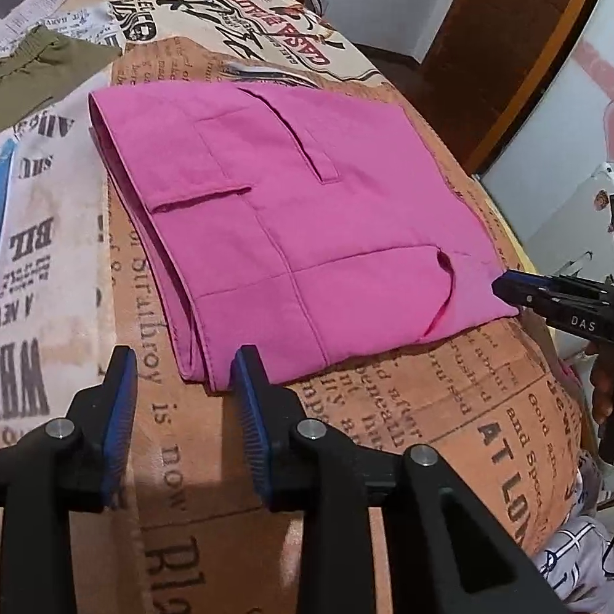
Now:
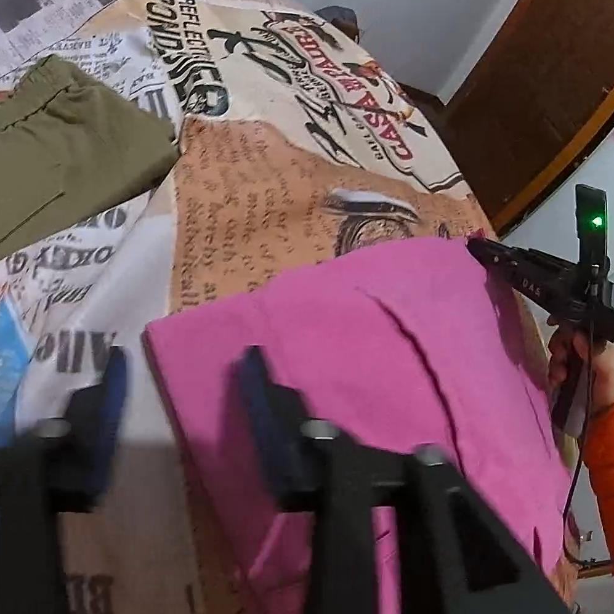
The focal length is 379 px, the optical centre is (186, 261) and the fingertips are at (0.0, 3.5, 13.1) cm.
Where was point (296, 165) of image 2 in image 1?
[206, 58]
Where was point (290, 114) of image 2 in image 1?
[210, 36]
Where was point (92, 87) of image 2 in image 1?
[70, 40]
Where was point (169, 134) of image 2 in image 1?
[116, 50]
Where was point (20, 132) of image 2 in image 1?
[20, 74]
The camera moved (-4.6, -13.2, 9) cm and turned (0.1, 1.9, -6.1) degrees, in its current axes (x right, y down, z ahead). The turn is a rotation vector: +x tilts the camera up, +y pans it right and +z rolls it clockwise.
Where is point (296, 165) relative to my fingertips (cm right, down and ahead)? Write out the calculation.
In image 1: (206, 58)
Lens distortion: too large to triangulate
Depth ~ 23.3 cm
Right of the camera ~ 7.2 cm
Down from the camera ~ -6.2 cm
Offset = (right, down, depth) - fingertips = (7.2, -6.2, 23.3) - (0.0, 3.5, 13.1) = (7.2, -9.7, 10.2) cm
Is that point where the fingertips would close? no
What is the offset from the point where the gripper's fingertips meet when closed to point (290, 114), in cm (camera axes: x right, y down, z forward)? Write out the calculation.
In image 1: (210, 36)
Lens distortion: too large to triangulate
Depth ~ 29.3 cm
Right of the camera ~ 8.8 cm
Down from the camera ~ -12.4 cm
Offset = (right, down, depth) - fingertips = (8.8, -12.4, 29.3) - (0.0, 3.5, 13.1) = (8.8, -15.9, 16.2) cm
Is that point where the fingertips would close? no
